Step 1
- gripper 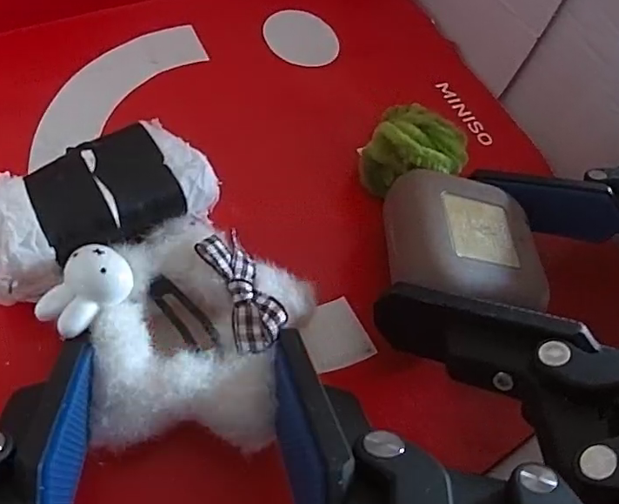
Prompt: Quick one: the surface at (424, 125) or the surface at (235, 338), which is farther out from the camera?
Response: The surface at (424, 125)

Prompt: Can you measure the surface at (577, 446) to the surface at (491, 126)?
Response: Approximately 6.2 inches

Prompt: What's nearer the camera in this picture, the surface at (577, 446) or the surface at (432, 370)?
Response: The surface at (577, 446)

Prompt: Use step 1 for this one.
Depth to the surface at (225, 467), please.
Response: Approximately 4.6 inches

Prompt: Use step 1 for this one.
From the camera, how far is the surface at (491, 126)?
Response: Approximately 8.5 inches

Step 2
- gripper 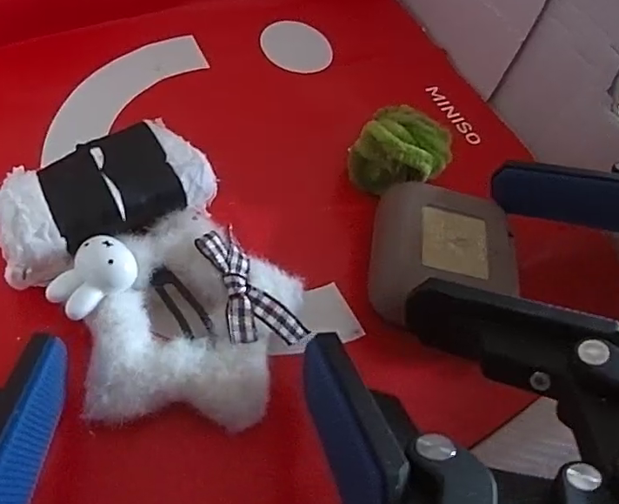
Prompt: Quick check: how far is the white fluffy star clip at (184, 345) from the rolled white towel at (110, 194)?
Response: Approximately 1.7 inches

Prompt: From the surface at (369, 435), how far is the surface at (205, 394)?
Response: Approximately 1.9 inches

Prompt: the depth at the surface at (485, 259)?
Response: Approximately 6.3 inches

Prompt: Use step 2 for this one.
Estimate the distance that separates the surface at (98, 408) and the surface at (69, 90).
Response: Approximately 4.7 inches

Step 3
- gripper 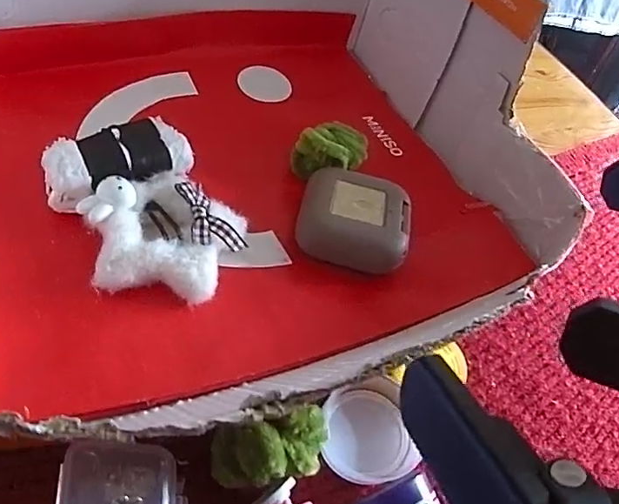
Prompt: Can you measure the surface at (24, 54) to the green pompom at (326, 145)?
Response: Approximately 6.5 inches

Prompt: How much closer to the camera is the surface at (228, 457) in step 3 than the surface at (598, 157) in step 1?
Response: 1.8 inches

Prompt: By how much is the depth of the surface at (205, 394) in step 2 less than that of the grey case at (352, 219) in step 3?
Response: 4.0 inches

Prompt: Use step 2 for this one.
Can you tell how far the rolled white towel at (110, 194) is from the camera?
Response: Approximately 5.2 inches

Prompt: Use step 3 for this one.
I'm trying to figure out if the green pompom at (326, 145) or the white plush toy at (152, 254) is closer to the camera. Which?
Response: The white plush toy

